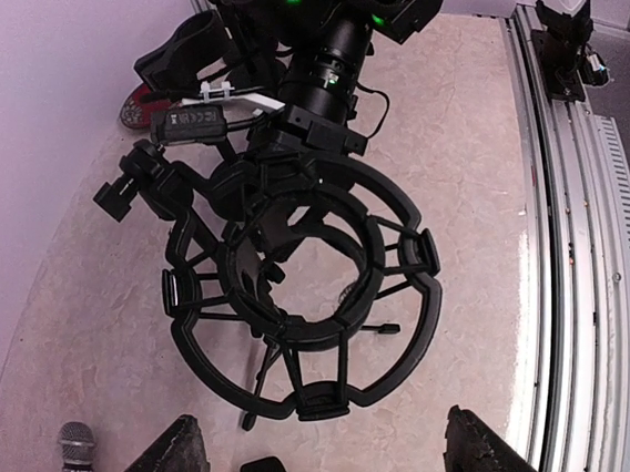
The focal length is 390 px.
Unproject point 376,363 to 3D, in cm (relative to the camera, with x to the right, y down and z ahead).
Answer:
(6.3, 13.2, 38.6)

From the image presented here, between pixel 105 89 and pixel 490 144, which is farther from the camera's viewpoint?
pixel 105 89

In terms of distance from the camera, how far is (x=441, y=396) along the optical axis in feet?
1.171

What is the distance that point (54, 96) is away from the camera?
51.6cm

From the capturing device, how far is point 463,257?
0.424 m

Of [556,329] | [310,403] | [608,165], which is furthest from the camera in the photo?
[608,165]

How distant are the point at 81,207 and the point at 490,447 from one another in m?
0.672

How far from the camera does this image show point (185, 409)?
1.292ft

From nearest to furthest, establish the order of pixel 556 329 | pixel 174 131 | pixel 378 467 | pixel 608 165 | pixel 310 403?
pixel 310 403, pixel 174 131, pixel 378 467, pixel 556 329, pixel 608 165

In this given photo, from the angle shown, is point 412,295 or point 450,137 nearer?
point 412,295

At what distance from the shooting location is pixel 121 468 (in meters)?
0.368

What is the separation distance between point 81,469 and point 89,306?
0.743 ft

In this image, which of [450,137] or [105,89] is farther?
[105,89]

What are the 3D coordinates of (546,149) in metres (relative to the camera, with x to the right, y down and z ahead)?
(0.327, -0.124, 0.480)

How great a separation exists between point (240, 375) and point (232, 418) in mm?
49

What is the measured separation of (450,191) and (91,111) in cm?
61.2

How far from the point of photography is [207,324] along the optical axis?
440 millimetres

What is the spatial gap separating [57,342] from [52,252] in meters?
0.162

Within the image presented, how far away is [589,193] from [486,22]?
16.40 inches

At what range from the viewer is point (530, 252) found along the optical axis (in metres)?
0.412

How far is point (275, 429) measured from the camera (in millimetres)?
370

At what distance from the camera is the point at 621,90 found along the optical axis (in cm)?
50.1

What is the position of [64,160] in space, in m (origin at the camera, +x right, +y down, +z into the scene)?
(-0.423, -0.129, 0.563)
